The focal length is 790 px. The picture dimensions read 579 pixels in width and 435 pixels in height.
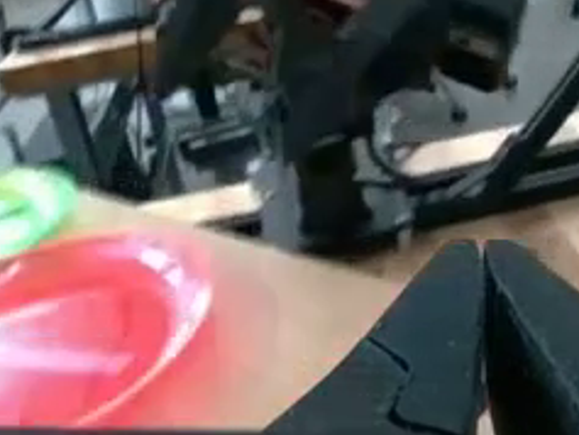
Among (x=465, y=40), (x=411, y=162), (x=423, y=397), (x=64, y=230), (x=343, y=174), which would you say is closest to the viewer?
(x=423, y=397)

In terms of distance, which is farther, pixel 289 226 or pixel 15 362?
pixel 289 226

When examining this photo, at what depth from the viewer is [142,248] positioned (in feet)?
1.32

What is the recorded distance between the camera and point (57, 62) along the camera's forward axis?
1.60 m

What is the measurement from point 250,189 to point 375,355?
29.70 inches

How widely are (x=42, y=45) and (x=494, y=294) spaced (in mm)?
1765

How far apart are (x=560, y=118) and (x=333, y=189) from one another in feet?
0.66

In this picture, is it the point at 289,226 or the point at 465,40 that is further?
the point at 289,226

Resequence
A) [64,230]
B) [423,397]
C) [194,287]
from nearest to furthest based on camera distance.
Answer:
[423,397] < [194,287] < [64,230]

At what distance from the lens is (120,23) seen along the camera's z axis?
67.96 inches

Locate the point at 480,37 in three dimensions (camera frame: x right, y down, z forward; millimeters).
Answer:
(81, -76, 323)

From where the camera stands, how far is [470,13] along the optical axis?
31.5cm

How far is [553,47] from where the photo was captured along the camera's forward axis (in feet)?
10.92

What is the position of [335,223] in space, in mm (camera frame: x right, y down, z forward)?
(41, 5, 670)

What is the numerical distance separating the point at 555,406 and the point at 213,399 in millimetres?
250

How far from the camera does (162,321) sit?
360 mm

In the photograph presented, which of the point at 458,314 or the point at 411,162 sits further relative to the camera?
the point at 411,162

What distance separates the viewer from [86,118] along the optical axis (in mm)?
1751

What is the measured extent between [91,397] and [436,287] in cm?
25.9

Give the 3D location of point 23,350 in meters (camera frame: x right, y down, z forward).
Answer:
(-0.109, 0.055, 0.360)

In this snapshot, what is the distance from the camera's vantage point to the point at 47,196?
1.578ft

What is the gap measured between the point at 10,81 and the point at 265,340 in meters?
1.42

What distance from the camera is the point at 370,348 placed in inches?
2.89
